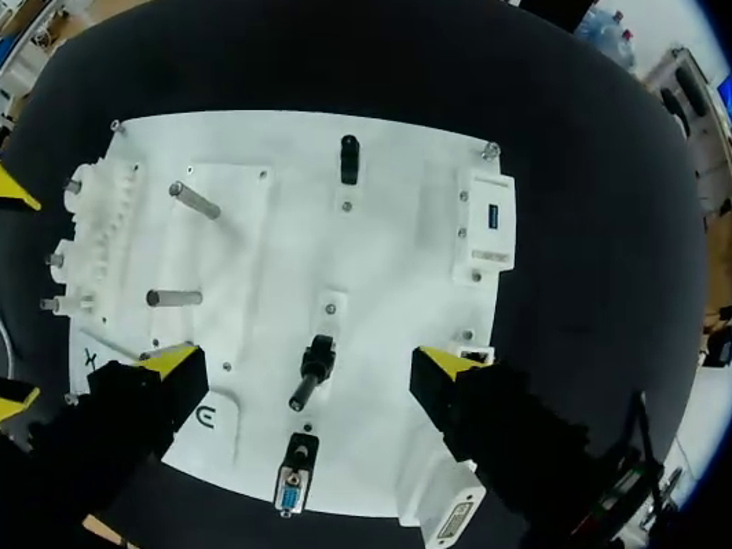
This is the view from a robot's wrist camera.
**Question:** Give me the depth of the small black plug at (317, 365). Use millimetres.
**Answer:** About 119 mm.

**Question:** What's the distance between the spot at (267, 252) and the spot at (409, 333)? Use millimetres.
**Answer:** Roughly 89 mm.

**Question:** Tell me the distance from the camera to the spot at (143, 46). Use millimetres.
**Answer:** Somewhere near 165 mm.

